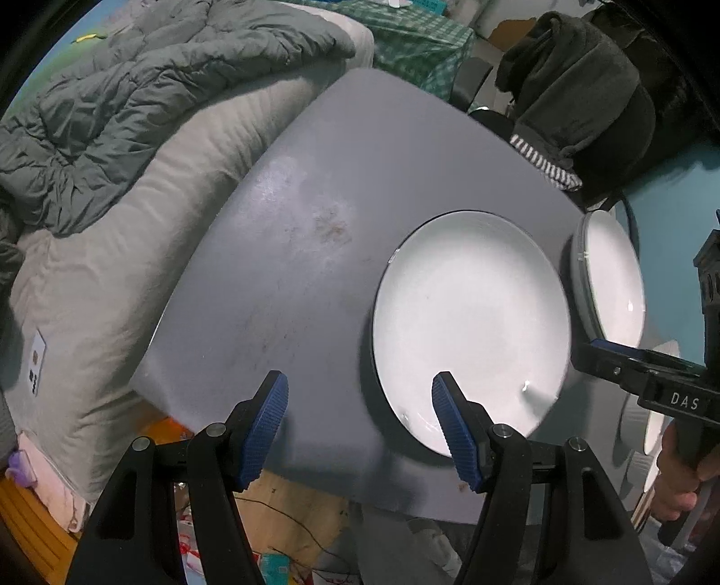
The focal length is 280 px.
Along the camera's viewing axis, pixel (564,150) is 52.0 centimetres out.
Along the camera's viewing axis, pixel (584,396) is 21.9 centimetres out.
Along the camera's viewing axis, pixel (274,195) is 18.2 centimetres out.
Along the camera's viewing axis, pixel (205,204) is 45.1 centimetres out.
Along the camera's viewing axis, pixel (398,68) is 94.4 centimetres out.
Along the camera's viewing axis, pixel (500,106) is 120.5 centimetres out.
